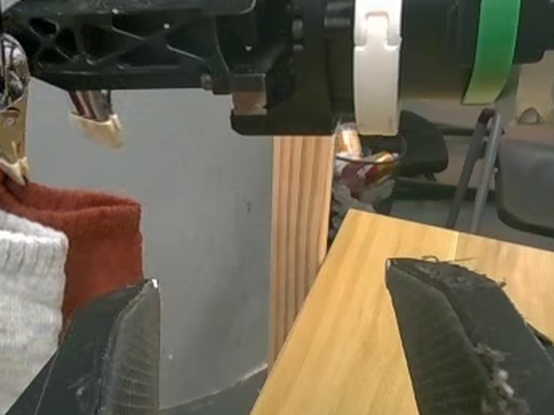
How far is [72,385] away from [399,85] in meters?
0.12

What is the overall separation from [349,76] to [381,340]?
0.28 meters

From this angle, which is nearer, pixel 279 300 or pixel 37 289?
pixel 37 289

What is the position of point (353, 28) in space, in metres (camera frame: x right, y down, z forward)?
(0.018, -0.043, 0.158)

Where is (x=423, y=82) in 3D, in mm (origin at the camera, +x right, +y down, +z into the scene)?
(37, -31, 166)

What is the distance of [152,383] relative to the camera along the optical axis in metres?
0.09

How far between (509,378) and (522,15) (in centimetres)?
10.3

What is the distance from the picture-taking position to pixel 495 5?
0.15m

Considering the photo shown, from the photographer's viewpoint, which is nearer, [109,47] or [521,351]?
[521,351]

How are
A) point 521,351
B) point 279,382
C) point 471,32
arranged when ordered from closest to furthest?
point 521,351
point 471,32
point 279,382

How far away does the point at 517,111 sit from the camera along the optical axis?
177mm

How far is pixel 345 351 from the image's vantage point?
1.332 feet

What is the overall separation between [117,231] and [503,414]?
0.524ft

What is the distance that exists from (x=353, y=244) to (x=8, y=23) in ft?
1.32

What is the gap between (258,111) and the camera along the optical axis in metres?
0.17

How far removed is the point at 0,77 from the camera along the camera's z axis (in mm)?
165

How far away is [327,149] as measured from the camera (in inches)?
18.74

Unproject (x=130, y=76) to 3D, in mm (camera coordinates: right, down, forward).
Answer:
(-39, -35, 170)

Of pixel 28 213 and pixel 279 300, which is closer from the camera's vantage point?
pixel 28 213

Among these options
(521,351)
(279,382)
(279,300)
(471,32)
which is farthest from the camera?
(279,300)

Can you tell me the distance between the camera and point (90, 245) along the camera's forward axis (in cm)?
20.1

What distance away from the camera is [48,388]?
0.230 ft

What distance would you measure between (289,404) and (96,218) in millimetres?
201
